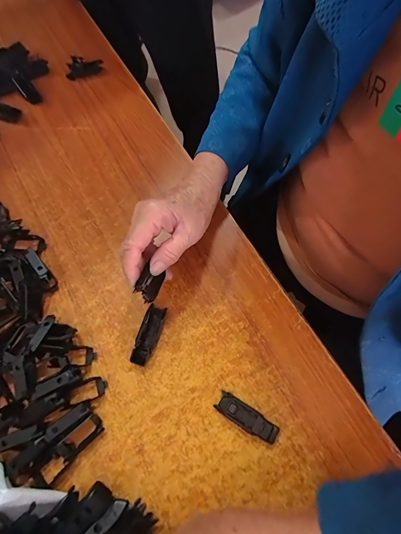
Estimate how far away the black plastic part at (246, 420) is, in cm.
30.6
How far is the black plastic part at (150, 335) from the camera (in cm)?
33.9
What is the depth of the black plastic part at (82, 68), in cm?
49.5
